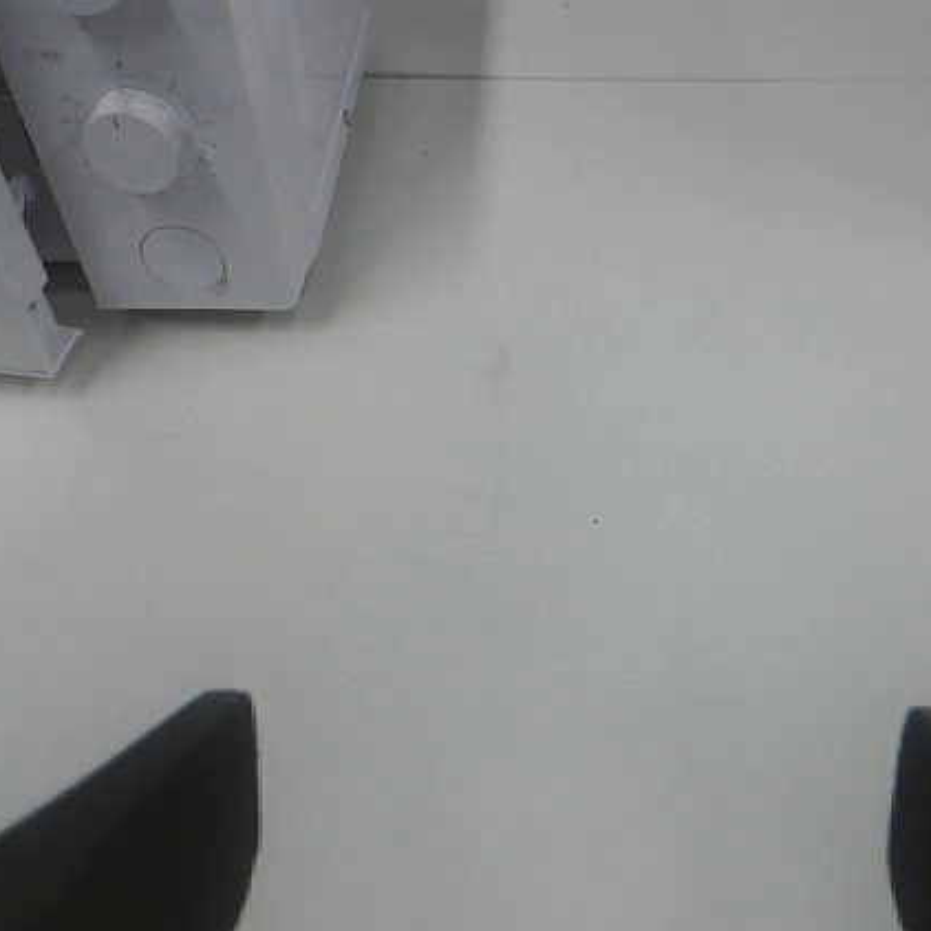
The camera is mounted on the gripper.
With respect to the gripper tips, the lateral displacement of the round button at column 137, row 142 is 6.5 in to the left.
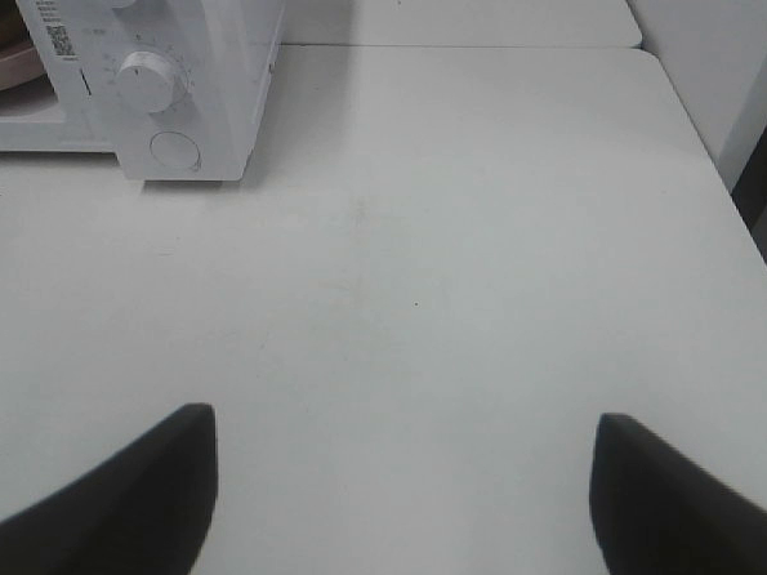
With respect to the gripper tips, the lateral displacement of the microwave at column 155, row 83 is 6.3 in to the left.
